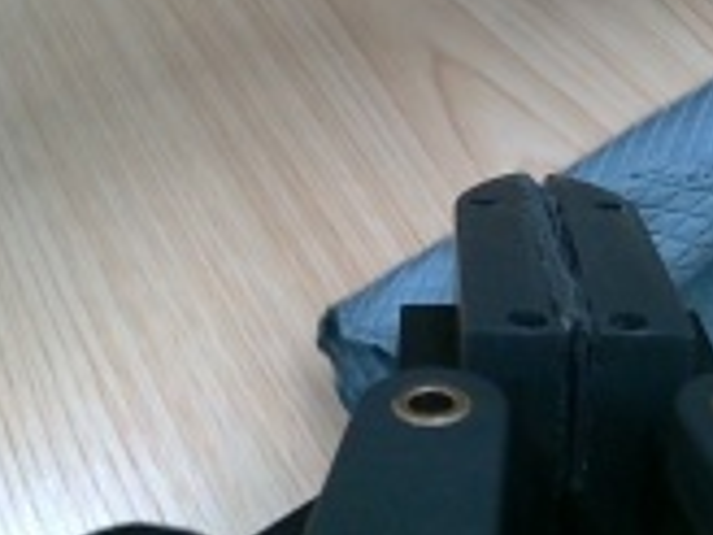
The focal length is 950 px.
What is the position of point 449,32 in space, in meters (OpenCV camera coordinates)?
(0.019, -0.047, 0.185)

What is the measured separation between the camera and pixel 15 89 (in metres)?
0.188

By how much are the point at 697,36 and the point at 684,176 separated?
0.147ft

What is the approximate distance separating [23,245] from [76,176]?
0.053ft

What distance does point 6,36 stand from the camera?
19.7 centimetres

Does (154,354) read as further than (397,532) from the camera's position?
Yes

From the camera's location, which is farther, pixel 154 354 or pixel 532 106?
pixel 532 106

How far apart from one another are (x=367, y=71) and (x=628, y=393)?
0.119 metres

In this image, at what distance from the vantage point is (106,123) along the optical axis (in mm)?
180

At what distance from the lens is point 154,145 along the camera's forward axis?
0.176 meters

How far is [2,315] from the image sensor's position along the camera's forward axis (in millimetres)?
158

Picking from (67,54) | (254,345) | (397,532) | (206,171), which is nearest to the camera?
(397,532)

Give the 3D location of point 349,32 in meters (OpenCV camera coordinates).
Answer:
(-0.001, -0.047, 0.188)

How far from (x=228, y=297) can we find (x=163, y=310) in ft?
0.034

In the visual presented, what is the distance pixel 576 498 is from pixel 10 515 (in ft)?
0.301

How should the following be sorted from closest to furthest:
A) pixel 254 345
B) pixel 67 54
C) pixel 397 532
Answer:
pixel 397 532 < pixel 254 345 < pixel 67 54

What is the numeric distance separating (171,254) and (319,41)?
0.055 metres

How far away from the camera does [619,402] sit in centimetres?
7.4

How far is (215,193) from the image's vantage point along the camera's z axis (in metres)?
0.168

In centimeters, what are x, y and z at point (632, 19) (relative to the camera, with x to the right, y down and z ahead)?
(5.5, -5.0, 18.2)

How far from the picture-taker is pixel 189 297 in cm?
15.6

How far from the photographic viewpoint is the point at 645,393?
0.243 feet
